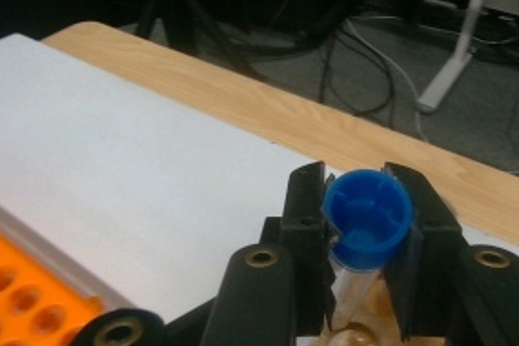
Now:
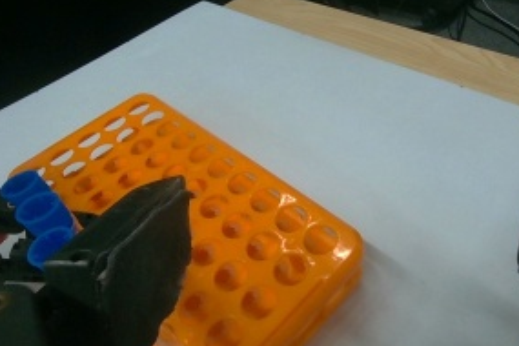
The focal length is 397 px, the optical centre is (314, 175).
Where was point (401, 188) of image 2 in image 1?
[198, 258]
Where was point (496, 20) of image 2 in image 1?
[360, 44]
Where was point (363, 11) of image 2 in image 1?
[234, 31]
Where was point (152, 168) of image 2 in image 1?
out of view
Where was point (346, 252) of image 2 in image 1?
out of view
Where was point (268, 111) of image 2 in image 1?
[70, 173]
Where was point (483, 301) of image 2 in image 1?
out of view
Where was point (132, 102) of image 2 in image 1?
out of view
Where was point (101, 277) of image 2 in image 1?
out of view
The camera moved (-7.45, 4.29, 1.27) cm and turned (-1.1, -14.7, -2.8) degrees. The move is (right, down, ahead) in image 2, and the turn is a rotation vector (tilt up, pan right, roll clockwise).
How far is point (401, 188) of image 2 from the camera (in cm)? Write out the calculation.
In image 1: (198, 258)
Lens distortion: small
With the camera's turn undone = (198, 258) rotated by (1.1, 14.7, 2.8) degrees = (300, 244)
Parallax in x = 300 − 401 = -101 px
Pixels from centre = 300 − 314 = -14 px
Depth = (focal length × move right − pixels from centre × move ahead) / parallax = (397 × (-7.45) − (-14) × 1.27) / (-101) = (-2957.65 − (-17.78)) / (-101) = -2939.87 / (-101) = 29.1 cm
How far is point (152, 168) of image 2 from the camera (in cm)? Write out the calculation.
In image 1: out of view, so can't triangulate
Depth by eye ≈ 27.1 cm
